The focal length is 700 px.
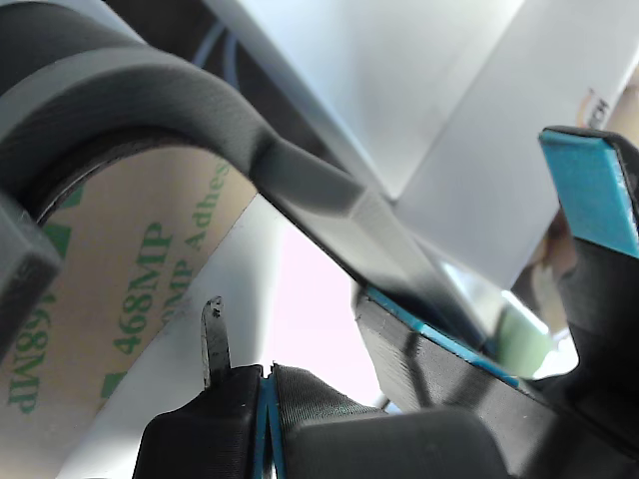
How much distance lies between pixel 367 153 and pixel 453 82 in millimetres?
63

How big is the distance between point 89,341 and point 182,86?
4.1 centimetres

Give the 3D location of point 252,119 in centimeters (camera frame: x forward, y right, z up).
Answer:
(11.2, -1.3, 2.3)

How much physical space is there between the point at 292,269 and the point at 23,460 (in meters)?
0.06

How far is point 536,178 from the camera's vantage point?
1.018ft

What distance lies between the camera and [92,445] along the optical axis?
0.361ft

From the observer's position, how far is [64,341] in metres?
0.10

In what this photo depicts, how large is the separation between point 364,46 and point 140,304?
0.20 m

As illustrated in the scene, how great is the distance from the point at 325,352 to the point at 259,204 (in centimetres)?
5.0

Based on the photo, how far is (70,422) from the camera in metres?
0.10

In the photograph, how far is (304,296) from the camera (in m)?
0.14

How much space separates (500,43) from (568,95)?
0.05 metres

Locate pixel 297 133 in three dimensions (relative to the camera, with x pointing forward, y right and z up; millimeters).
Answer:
(292, -14, 52)

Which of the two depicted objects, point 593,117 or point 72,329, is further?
point 593,117

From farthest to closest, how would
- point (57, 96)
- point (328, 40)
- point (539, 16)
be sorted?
point (539, 16), point (328, 40), point (57, 96)

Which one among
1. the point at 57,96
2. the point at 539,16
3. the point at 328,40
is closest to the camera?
the point at 57,96

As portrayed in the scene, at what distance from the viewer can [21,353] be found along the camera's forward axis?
3.50 inches

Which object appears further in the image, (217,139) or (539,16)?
(539,16)

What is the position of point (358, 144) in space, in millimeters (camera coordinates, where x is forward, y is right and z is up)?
(299, 12, 49)

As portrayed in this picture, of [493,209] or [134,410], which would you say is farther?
[493,209]

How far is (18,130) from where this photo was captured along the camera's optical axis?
8.1 cm

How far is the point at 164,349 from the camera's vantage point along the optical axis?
0.11 meters

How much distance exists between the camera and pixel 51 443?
0.333ft
